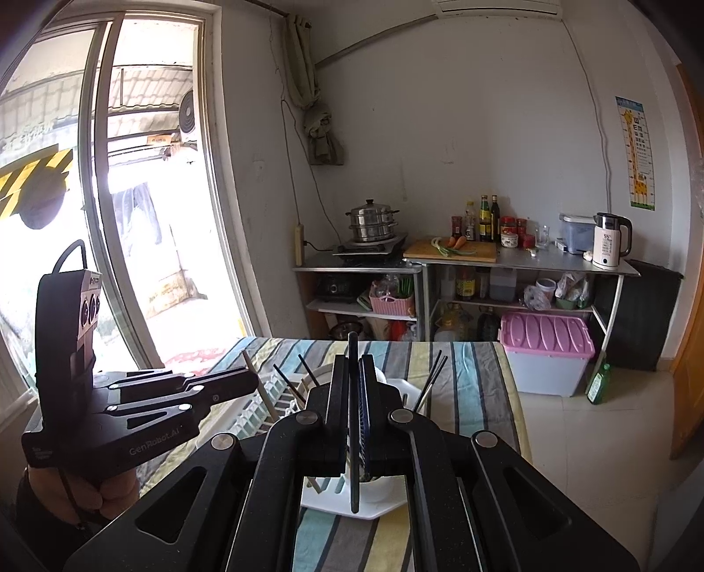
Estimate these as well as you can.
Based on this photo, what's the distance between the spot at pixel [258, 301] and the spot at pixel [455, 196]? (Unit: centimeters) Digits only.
124.8

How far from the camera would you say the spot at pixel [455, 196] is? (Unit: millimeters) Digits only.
1410

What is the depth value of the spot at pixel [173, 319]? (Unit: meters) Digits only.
2.909

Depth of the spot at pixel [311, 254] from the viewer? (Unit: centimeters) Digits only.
165.4

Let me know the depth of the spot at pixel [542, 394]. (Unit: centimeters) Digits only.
111.3

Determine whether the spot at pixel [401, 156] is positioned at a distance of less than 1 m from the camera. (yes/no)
No.

